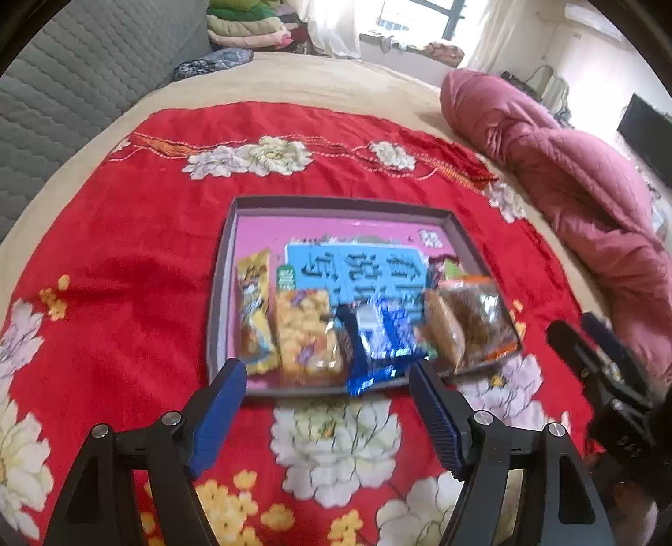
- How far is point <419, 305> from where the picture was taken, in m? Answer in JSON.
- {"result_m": 0.284}
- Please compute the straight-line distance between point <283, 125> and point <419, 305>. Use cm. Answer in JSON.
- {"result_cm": 43.2}
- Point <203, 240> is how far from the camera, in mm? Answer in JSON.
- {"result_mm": 275}
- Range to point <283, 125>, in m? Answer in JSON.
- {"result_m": 0.484}
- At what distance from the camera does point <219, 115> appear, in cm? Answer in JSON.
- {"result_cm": 47.5}
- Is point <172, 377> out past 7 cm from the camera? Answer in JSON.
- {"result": true}
